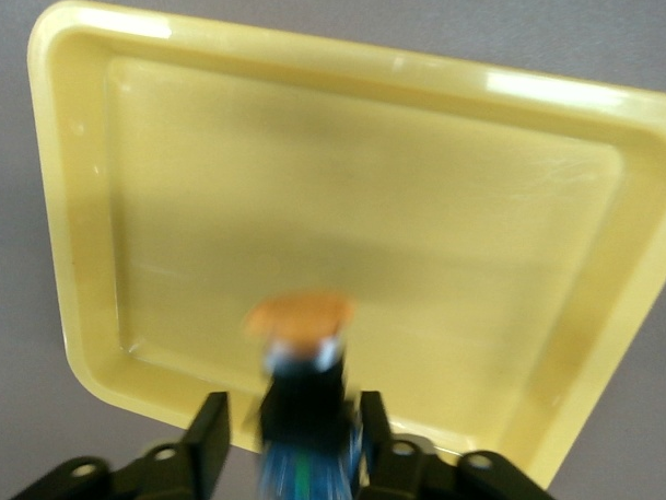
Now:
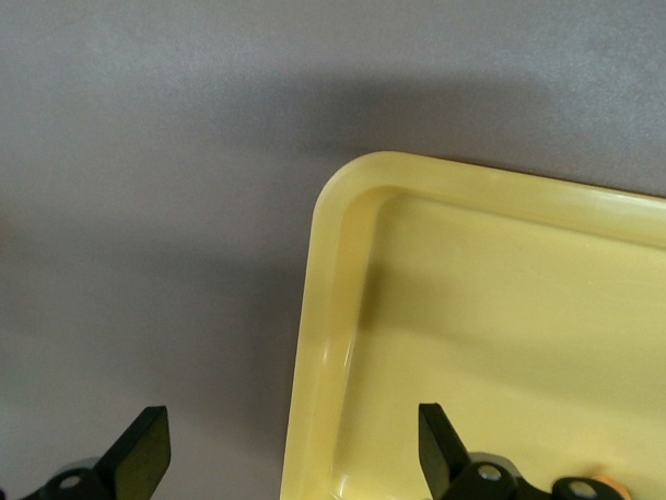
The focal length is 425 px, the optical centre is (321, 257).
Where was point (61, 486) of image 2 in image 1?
on the gripper
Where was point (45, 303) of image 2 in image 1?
out of view
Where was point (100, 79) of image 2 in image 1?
out of view
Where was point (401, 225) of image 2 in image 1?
[124, 86]
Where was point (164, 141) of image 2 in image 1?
out of view
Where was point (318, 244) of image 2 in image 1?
[39, 97]
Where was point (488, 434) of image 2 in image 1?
[225, 272]
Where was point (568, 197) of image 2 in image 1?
[202, 34]
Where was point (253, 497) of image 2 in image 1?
[65, 369]
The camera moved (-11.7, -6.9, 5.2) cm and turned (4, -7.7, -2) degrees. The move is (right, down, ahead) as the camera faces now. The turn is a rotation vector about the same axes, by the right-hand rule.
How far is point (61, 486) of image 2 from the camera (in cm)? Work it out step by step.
Same point in image 1: it moves with the camera, so can't triangulate
Estimated depth ≈ 10.1 cm
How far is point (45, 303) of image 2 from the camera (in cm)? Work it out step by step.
Same point in image 1: out of view, so can't triangulate
Estimated depth ≈ 33.8 cm
